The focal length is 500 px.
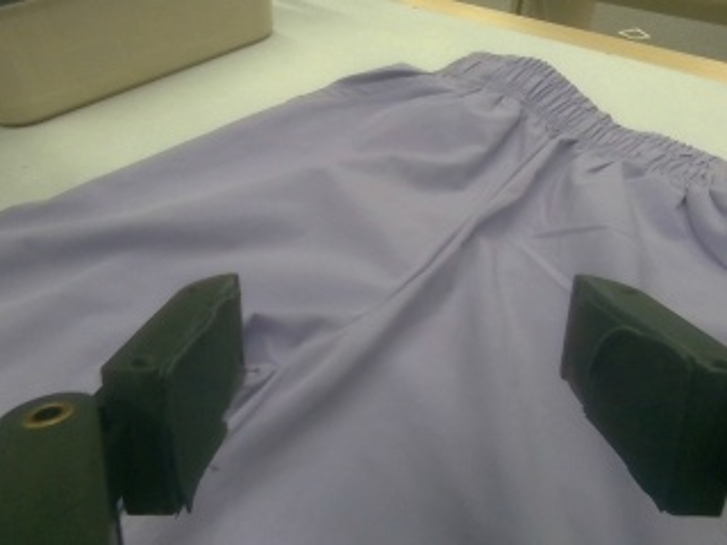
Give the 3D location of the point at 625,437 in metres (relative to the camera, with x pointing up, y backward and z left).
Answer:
(-0.027, -0.081, -0.043)

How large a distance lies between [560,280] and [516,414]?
0.238 ft

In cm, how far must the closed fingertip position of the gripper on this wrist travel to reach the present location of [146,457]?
6.2

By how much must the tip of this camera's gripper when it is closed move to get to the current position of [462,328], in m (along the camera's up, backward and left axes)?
(-0.017, -0.094, -0.033)

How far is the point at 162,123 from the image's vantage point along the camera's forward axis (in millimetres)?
343

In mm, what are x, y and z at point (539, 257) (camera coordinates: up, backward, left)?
(7, -233, -83)

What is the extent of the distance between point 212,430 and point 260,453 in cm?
9.6

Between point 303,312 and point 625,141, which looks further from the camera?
point 625,141

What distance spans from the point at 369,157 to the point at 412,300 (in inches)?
4.14

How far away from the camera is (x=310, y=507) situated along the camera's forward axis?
15.8cm

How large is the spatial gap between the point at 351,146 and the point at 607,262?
0.158 metres

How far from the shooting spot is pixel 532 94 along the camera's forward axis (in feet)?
1.049

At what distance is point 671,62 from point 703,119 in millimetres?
146

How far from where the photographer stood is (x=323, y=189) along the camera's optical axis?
25.8 cm

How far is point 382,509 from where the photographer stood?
157 millimetres

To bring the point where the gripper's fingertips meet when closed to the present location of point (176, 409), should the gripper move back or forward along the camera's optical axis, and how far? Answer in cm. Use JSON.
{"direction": "back", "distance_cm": 4.3}

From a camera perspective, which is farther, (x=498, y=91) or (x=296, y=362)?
(x=498, y=91)

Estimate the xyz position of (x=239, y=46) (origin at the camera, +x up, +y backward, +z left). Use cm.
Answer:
(19.9, -43.2, 10.9)

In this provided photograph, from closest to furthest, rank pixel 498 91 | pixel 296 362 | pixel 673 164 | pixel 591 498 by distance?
pixel 591 498
pixel 296 362
pixel 673 164
pixel 498 91

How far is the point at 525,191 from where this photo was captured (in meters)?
0.268

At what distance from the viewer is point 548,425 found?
0.174 m

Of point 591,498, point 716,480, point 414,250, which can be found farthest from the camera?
point 414,250

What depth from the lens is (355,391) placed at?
0.187 m

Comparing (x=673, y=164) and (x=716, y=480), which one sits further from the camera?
(x=673, y=164)

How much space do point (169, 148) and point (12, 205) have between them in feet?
0.306

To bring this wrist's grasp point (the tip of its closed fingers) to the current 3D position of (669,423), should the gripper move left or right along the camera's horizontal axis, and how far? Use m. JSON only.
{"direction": "right", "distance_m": 0.036}

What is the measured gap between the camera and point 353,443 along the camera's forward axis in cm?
17.2
